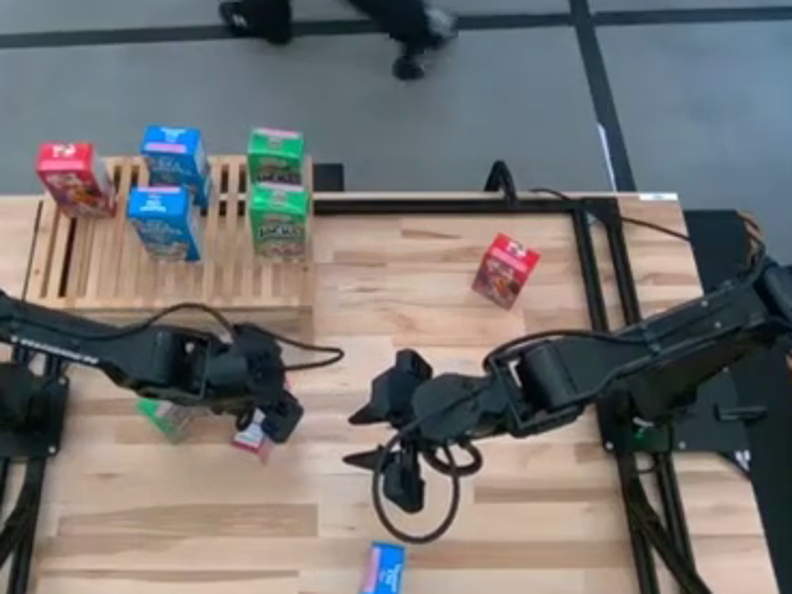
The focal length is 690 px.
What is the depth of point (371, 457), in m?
0.747
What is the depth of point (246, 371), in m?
0.738
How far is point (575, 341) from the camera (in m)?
0.659
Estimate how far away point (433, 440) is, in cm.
71.8
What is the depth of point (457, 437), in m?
0.706
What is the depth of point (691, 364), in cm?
82.0
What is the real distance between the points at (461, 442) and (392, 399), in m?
0.092
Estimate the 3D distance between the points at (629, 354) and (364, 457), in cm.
29.3
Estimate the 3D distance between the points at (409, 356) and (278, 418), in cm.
18.8
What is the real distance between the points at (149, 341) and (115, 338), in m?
0.036
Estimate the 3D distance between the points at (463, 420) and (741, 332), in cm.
27.3
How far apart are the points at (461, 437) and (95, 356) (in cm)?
38.6
